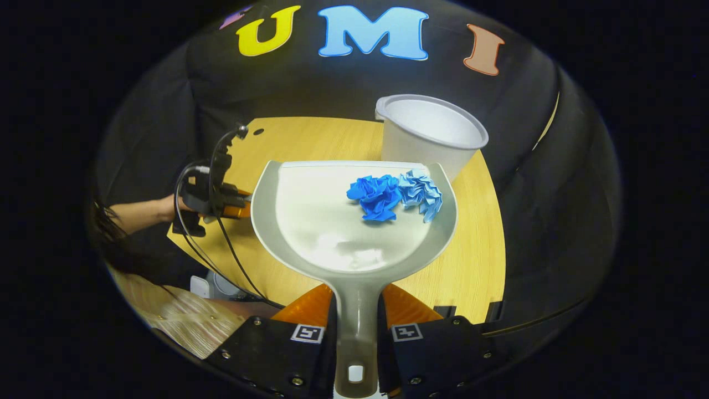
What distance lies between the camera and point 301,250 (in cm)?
15.2

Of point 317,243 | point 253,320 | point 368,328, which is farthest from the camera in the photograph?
point 317,243

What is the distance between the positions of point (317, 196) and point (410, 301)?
14.5cm

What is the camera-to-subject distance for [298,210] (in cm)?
17.0

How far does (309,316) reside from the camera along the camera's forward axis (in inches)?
3.12

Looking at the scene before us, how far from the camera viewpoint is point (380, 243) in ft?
0.52

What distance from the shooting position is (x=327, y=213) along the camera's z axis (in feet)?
0.56

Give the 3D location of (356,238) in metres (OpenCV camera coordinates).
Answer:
(0.002, 0.027, 0.160)

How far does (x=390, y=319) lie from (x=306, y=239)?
115mm

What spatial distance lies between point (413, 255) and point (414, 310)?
0.07m

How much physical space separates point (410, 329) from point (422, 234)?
0.12 meters

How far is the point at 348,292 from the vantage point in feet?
0.35

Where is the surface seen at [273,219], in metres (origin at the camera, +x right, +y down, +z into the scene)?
(-0.084, 0.007, 0.159)

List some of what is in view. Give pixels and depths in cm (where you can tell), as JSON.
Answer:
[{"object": "white garbage bin", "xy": [429, 130]}, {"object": "dark blue paper wad", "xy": [376, 197]}, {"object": "light blue paper wad", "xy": [422, 193]}, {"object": "grey-white dustpan", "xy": [321, 221], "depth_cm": 16.7}]

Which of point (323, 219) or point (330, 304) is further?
point (323, 219)

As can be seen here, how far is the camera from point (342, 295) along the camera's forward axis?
0.10 m

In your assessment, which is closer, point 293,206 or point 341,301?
point 341,301

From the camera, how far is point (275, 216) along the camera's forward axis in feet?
0.54
